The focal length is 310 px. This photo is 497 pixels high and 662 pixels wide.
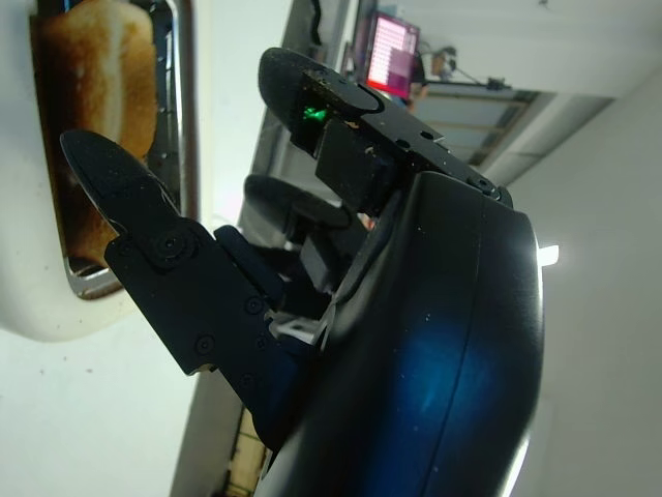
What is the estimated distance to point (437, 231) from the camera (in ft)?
0.204

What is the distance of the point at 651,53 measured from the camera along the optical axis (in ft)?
9.153

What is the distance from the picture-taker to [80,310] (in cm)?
12.9

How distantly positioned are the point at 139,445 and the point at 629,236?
3702 mm

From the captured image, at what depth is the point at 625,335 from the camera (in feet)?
7.950

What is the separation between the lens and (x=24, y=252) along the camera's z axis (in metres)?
0.106

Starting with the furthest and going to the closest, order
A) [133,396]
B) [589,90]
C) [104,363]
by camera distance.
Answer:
1. [589,90]
2. [133,396]
3. [104,363]

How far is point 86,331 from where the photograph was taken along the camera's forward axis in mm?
136

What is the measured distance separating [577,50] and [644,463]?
357.5cm

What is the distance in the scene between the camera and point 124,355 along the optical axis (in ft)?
1.245

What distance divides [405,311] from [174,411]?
1.974 ft

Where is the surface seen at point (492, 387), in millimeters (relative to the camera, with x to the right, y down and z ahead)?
(29, 24, 51)

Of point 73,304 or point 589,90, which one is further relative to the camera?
point 589,90

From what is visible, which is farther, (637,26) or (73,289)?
(637,26)

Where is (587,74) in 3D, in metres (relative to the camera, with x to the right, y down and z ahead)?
(2.807, -1.775, 3.184)

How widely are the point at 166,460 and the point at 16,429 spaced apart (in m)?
0.341

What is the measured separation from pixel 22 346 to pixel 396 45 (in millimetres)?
2222

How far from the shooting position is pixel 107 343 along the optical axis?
34.8cm

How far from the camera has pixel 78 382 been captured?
32.1 cm

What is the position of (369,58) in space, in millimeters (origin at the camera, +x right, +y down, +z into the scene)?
(291, -1075, 1806)

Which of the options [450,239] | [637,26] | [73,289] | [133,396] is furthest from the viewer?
[637,26]

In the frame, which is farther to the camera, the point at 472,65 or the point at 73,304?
the point at 472,65

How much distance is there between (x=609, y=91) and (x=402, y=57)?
299.7 cm
